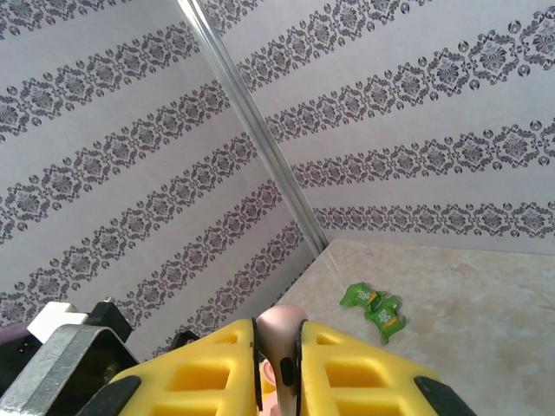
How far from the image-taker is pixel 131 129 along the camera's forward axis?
0.671 metres

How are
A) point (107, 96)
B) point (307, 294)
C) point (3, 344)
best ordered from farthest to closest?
point (307, 294) → point (107, 96) → point (3, 344)

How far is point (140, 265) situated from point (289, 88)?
18.82 inches

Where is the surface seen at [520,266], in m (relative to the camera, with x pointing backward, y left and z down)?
(-0.564, -0.406, 0.092)

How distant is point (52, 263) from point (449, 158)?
0.708 meters

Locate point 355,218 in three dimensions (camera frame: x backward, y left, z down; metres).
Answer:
(-0.830, -0.188, 0.017)

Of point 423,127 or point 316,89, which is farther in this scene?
point 316,89

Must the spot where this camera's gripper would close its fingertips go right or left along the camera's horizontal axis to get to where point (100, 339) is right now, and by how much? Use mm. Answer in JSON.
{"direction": "left", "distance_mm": 73}

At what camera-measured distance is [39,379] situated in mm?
123

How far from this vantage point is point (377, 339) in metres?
0.582

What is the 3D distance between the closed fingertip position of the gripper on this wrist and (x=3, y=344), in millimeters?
175

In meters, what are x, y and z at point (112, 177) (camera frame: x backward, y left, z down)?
(-0.649, 0.316, -0.066)

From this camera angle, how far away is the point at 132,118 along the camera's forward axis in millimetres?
671

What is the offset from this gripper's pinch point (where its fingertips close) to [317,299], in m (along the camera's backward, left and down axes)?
(-0.659, -0.088, 0.158)

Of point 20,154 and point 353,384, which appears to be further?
point 20,154

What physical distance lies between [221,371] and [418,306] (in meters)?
0.605

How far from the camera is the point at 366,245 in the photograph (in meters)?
0.838

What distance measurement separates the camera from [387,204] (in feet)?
2.406

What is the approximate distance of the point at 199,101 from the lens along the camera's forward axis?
761 mm

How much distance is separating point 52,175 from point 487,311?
0.754 m

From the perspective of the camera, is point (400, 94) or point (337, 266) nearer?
point (400, 94)

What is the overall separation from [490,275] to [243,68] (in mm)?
653

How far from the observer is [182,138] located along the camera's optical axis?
736 mm

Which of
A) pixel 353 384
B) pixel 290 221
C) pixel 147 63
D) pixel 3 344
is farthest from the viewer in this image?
pixel 290 221

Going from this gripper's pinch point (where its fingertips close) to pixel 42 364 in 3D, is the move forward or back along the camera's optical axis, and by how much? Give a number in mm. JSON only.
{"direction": "forward", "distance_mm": 35}

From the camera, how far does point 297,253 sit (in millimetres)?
938
